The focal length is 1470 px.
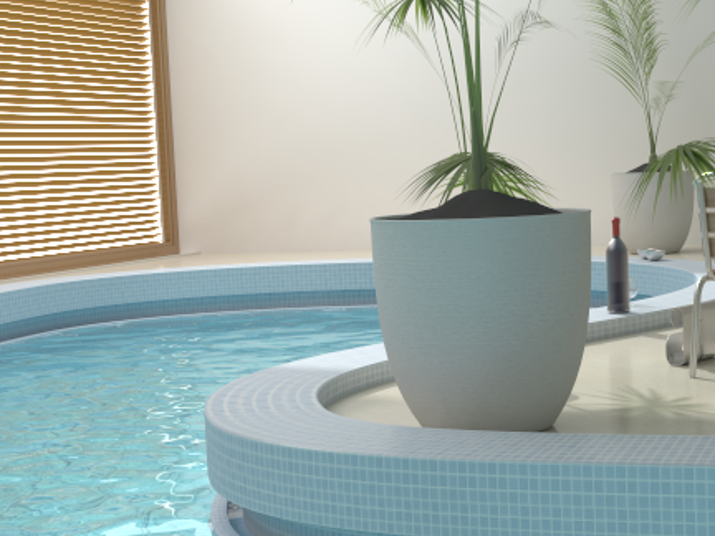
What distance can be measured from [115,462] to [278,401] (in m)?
1.15

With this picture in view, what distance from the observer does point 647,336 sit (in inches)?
251

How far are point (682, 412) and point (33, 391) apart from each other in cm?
395

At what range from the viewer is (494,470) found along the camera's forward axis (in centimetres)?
355

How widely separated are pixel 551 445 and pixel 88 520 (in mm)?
1648

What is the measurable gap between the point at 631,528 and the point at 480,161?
4.40ft

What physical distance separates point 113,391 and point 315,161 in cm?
664

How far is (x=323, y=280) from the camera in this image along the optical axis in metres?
11.0

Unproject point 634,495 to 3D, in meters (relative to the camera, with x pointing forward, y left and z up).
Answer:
(3.43, -0.66, -0.54)

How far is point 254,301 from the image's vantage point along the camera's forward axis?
11.1 metres

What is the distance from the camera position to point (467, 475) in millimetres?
3583

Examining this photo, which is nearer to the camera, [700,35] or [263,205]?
[700,35]

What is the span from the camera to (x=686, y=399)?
15.5 ft

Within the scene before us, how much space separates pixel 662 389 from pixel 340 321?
5175mm

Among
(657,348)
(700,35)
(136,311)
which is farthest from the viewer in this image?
(700,35)

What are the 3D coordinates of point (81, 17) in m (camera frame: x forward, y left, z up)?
(13.36, 2.46, 2.24)

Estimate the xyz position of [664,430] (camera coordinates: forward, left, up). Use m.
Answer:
(4.21, -0.89, -0.47)

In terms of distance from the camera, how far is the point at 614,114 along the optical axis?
41.1 ft

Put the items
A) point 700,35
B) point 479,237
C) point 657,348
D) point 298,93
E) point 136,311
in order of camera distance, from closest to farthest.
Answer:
point 479,237 < point 657,348 < point 136,311 < point 700,35 < point 298,93

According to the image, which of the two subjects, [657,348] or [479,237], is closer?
[479,237]

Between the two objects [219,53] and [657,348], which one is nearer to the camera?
[657,348]

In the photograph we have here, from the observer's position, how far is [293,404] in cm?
453

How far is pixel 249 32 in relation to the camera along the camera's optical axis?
13.9 m
